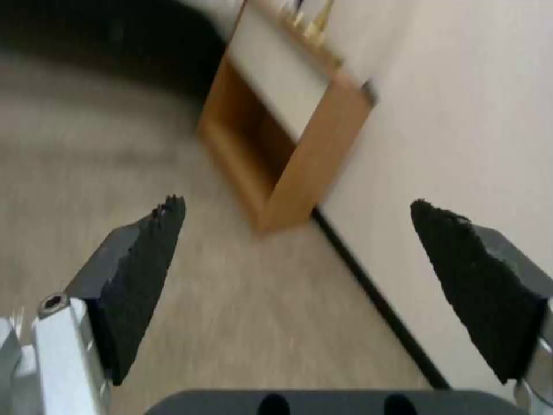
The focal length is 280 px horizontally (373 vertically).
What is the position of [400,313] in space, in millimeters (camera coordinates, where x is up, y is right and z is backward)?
(-278, 435, -987)

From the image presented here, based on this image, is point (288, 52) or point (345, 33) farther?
point (345, 33)

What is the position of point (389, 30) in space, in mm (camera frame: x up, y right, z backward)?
(462, 384, -958)

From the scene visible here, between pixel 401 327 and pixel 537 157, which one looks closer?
pixel 537 157

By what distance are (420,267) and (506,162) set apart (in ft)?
1.095

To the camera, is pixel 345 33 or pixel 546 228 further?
pixel 345 33

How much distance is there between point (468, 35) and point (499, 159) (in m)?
0.290

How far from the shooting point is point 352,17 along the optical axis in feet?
3.391

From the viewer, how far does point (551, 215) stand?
0.735 metres

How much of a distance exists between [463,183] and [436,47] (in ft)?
1.081

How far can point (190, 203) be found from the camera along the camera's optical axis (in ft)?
2.521

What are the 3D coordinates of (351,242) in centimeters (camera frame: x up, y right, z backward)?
(-9.9, 28.6, -108.9)

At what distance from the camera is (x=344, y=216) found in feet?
3.601

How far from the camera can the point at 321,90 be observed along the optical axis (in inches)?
27.31

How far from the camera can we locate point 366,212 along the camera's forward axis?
41.15 inches

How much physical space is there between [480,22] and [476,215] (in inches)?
16.55

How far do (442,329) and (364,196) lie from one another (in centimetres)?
41.8

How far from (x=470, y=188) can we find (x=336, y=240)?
1.542 ft

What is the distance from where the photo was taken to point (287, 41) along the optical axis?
2.425ft

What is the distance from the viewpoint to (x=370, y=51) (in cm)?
100.1

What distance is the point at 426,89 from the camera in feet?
2.948
